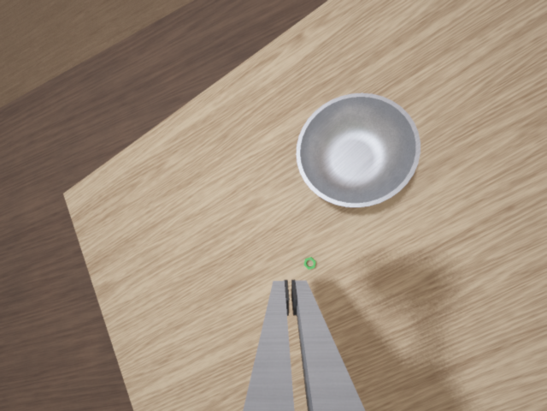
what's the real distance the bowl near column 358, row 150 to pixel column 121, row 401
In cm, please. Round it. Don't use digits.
thirty-four centimetres
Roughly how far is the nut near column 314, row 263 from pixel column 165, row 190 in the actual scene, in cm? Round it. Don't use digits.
eighteen centimetres
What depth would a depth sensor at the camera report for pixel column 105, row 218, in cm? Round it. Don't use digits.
twenty-seven centimetres
